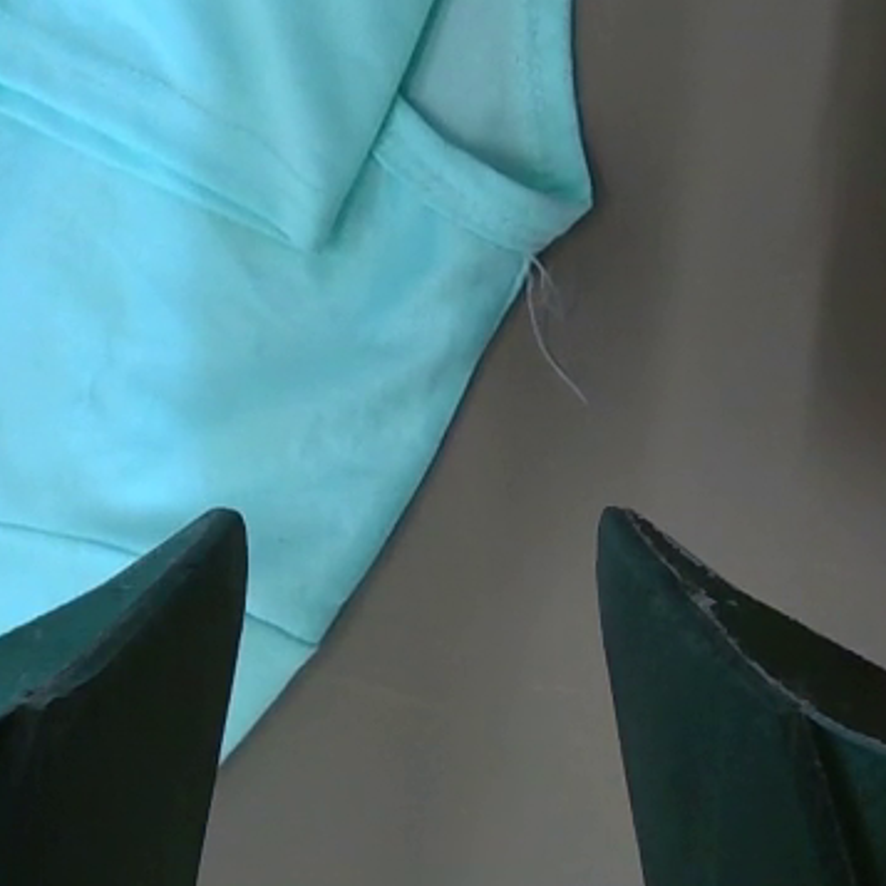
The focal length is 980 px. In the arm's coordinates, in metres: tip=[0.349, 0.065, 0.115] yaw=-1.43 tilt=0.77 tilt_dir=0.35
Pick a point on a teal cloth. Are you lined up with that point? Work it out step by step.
Teal cloth: pixel (115, 170)
Where the gripper would land if it went straight down: (503, 428)
Error right in the image: about -0.103 m
Error up in the image: about 0.065 m
Image right, in the arm's axes = (cos(yaw), sin(yaw)) = (cos(-1.43), sin(-1.43)) = (0.140, -0.990)
Image up, in the arm's axes = (-sin(yaw), cos(yaw)) = (0.990, 0.140)
Move = error right * image right + error up * image up = -0.103 * (0.140, -0.990) + 0.065 * (0.990, 0.140) = (0.050, 0.111) m
New position = tip + move = (0.349, 0.065) + (0.050, 0.111) = (0.399, 0.176) m
Length of the move = sqrt(0.050^2 + 0.111^2) = 0.122 m
Lined up (within 0.02 m)? 0.122 >= 0.02, so no
